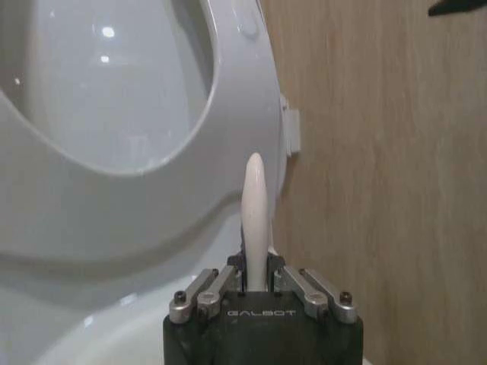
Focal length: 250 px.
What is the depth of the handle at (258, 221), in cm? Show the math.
True span ~ 2.0 cm
Endpoints: (242, 223), (268, 221)
Span in the image = sqrt((268 - 242)**2 + (223 - 221)**2) = 26 px
Distance = focal length * true span / span in the image = 250 * 2.0 / 26 = 19.2 cm
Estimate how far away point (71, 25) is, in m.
0.27
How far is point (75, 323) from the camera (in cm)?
21.8
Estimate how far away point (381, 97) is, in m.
0.51
